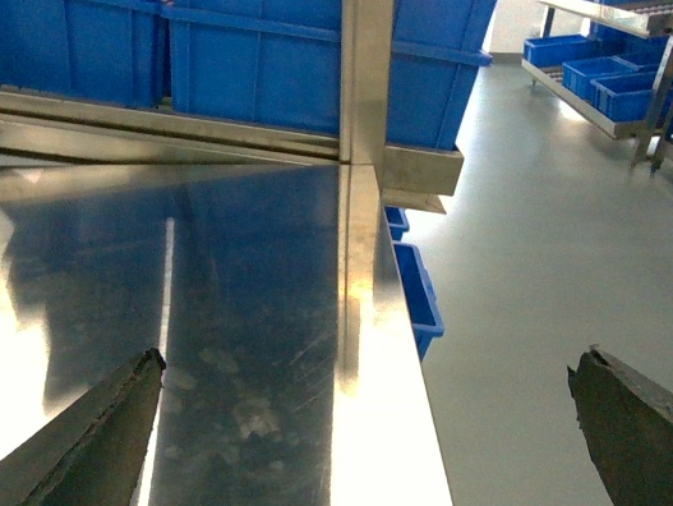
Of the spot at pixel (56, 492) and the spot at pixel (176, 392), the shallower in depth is the spot at pixel (56, 492).
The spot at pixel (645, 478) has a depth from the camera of 3.2 inches.
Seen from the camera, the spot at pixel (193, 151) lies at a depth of 29.0 inches.
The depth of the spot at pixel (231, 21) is 27.7 inches.
